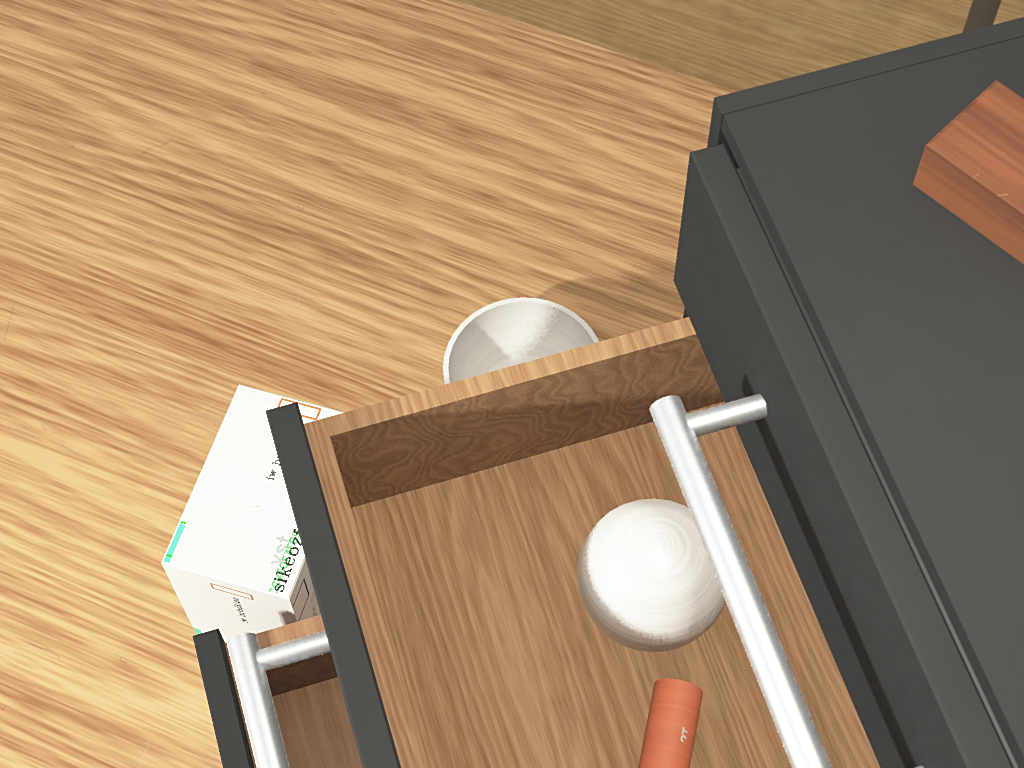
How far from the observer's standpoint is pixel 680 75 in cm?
113.8

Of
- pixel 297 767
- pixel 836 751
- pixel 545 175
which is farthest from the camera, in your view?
pixel 545 175

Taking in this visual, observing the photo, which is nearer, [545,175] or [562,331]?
[562,331]

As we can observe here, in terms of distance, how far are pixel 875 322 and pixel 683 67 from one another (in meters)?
1.607

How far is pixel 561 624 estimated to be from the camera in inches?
25.65

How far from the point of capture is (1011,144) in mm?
511

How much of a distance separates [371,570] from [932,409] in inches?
10.01

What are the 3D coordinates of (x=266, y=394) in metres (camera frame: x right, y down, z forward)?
(-0.120, 0.005, 0.826)

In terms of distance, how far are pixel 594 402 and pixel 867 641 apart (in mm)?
185

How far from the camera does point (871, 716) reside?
52.6cm

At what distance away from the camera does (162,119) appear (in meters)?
1.126

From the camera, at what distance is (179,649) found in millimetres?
946

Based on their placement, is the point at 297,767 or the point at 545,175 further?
the point at 545,175

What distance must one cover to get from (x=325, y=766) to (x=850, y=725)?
0.285m

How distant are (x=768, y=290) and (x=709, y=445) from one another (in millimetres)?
171

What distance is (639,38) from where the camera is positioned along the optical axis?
2093mm

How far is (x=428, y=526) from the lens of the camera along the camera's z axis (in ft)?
2.206

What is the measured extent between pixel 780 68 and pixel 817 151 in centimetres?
157.5

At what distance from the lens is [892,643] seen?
48.6cm

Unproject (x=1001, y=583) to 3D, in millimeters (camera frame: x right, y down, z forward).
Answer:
(135, 55, 467)

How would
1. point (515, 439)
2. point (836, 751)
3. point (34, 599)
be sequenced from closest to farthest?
point (836, 751) → point (515, 439) → point (34, 599)

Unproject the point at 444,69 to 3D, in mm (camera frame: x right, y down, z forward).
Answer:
(-46, -212, 1143)

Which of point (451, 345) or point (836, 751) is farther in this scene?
point (451, 345)
